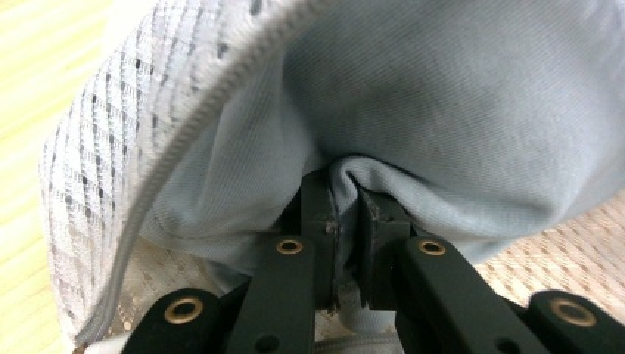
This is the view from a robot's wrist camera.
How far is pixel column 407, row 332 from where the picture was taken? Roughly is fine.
I'd estimate 7 centimeters.
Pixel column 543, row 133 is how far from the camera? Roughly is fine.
Somewhere near 9 centimeters.
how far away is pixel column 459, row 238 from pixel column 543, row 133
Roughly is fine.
About 4 centimeters apart.
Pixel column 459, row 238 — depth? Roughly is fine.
About 9 centimeters.
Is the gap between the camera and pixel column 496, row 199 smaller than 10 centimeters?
Yes.
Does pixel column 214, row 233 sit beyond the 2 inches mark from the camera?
Yes.
